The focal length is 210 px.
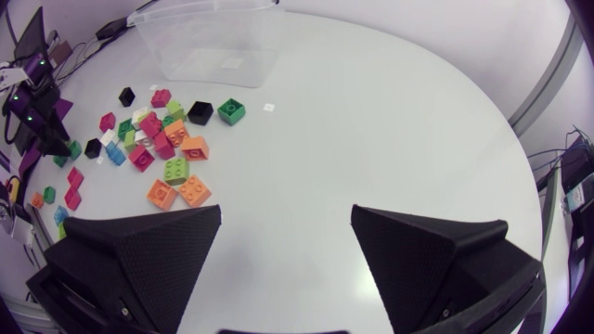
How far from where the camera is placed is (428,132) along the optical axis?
0.327 m

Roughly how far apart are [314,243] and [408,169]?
18.3 centimetres

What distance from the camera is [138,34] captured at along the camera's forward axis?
0.584 metres

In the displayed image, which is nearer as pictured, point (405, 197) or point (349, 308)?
point (349, 308)

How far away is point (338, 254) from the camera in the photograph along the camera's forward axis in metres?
0.227

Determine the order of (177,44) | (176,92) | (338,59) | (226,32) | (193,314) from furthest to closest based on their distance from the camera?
1. (338,59)
2. (176,92)
3. (177,44)
4. (226,32)
5. (193,314)

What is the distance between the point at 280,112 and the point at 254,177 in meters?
0.120

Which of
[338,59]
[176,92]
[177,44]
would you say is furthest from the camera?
[338,59]

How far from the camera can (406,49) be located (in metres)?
0.487

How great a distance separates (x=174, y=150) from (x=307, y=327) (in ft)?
1.014

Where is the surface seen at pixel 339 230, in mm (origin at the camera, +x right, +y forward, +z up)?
(62, 243, -91)

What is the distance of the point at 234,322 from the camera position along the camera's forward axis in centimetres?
18.1

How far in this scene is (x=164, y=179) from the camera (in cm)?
25.2

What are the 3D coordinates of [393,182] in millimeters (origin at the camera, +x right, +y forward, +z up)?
(152, 276, -37)

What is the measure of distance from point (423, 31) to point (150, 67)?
81.4 cm

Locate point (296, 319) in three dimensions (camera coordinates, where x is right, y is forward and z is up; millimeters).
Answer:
(9, 186, -184)

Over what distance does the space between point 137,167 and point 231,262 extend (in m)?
0.200

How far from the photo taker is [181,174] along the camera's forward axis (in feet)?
0.838

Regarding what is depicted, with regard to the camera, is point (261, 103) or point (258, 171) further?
point (261, 103)

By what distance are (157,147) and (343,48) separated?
452 mm

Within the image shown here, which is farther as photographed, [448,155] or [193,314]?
[448,155]

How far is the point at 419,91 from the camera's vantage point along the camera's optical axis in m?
0.387

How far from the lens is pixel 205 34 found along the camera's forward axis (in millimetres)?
272
